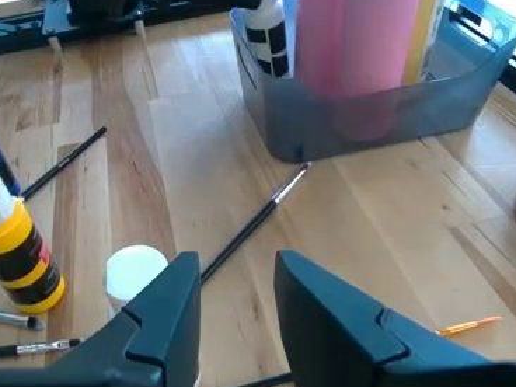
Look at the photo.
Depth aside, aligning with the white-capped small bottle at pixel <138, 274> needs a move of 36 mm left and 39 mm down.
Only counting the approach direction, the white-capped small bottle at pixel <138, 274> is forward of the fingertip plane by 61 mm.
